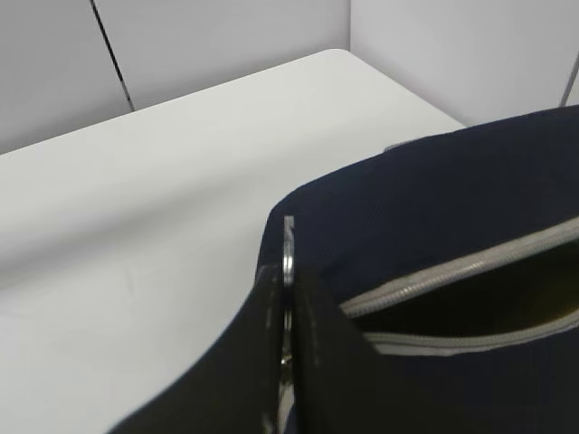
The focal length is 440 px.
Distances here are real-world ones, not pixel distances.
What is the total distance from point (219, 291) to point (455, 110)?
1.270ft

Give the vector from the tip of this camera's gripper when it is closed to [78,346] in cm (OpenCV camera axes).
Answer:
(-18.3, 10.1, 26.6)

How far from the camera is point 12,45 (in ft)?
1.888

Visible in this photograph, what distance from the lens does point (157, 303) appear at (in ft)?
1.348

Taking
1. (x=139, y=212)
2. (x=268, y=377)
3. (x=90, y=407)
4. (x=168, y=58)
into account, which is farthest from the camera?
(x=168, y=58)

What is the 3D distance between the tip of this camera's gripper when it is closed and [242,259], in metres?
0.322

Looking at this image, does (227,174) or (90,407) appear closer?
(90,407)

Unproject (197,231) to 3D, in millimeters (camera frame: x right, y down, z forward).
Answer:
(-101, 33, 476)

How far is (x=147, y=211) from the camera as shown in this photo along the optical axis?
50.9 cm

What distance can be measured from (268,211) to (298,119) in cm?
19.0

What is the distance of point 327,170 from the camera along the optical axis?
53.3 centimetres

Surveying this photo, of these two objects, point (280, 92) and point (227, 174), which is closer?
point (227, 174)

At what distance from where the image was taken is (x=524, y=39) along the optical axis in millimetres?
454

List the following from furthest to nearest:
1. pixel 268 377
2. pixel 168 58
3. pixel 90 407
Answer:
pixel 168 58 → pixel 90 407 → pixel 268 377

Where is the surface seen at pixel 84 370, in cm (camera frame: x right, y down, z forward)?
(-17.1, 14.0, 36.9)

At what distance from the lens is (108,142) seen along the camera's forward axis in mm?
629

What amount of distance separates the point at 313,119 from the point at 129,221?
0.278 meters

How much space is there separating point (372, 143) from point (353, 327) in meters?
0.493

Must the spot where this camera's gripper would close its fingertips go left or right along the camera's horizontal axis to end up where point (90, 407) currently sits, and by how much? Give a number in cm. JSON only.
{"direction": "left", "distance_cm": 15.4}

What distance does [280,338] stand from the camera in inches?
3.42

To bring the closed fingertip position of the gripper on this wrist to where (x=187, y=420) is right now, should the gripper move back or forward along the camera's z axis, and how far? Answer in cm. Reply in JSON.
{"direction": "back", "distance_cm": 6.4}

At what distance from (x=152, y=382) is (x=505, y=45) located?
0.476 m

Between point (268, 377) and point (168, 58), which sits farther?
point (168, 58)

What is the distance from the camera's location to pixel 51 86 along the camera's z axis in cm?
62.8

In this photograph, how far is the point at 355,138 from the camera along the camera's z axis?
0.572 metres

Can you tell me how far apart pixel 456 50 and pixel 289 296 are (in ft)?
1.751

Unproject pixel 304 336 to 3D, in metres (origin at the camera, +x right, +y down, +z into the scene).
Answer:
(0.002, 0.025, 0.083)
